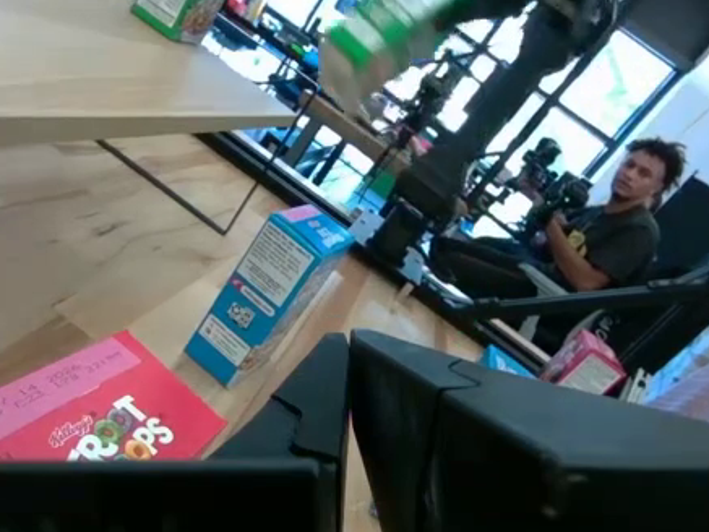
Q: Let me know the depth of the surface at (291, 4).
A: Somewhere near 132.8 inches.
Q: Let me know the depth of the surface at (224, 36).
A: Somewhere near 132.6 inches.
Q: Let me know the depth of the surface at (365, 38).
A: Somewhere near 15.1 inches.
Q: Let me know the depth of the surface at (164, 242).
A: Somewhere near 18.2 inches.
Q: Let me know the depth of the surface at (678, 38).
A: Somewhere near 146.0 inches.
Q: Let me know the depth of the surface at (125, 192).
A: Somewhere near 19.5 inches.
